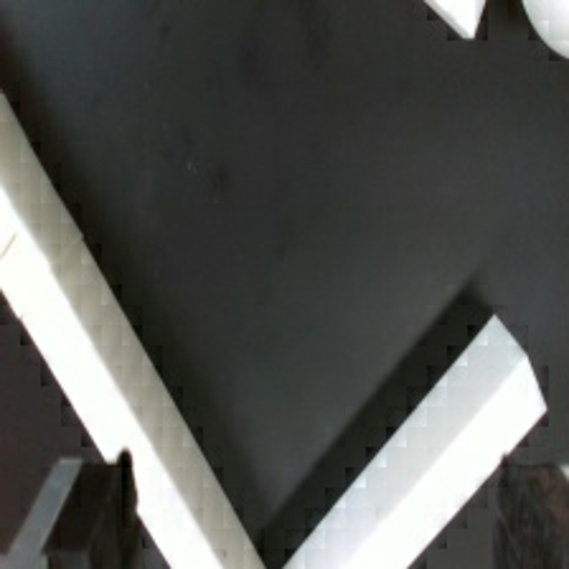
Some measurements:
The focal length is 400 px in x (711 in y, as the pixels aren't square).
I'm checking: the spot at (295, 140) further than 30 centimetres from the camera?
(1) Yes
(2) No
(2)
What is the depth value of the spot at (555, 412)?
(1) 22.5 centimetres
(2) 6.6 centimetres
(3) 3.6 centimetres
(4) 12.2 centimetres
(1)
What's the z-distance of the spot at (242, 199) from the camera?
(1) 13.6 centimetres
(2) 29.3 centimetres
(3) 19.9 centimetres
(3)
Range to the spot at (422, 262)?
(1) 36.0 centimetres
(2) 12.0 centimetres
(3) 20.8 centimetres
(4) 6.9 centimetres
(3)
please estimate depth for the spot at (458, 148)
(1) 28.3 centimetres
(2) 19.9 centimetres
(2)
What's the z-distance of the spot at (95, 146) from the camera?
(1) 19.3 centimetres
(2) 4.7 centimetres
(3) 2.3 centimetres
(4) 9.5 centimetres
(1)
